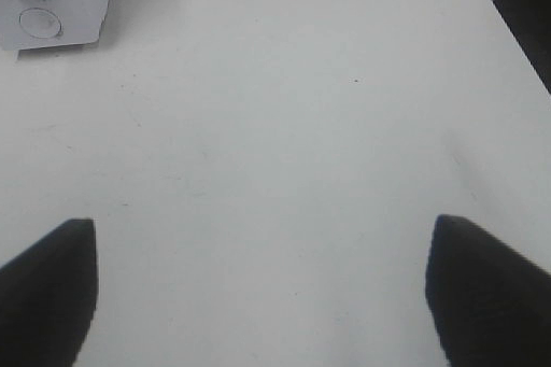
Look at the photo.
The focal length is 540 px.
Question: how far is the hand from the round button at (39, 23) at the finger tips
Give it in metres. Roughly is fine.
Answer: around 0.44 m

